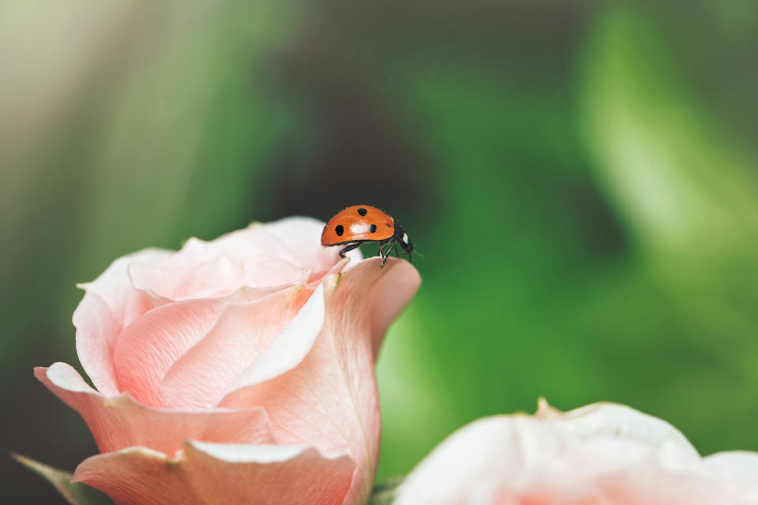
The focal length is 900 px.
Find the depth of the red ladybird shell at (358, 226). 7.5 cm from the camera.
